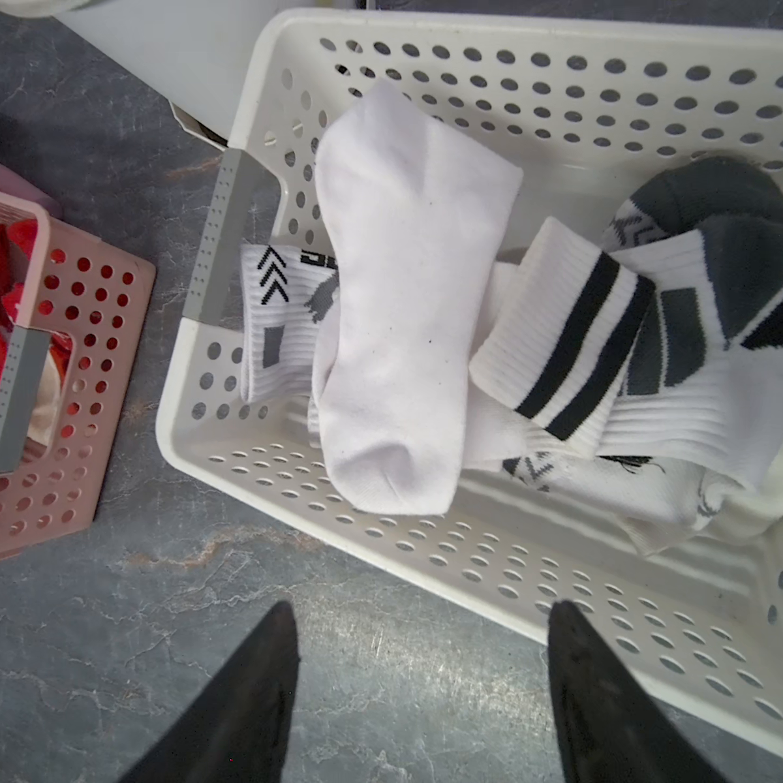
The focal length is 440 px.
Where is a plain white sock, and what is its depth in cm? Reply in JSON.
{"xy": [417, 194], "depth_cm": 19.1}
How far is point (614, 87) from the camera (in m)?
0.18
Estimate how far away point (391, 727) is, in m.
0.25
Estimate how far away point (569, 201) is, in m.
0.24
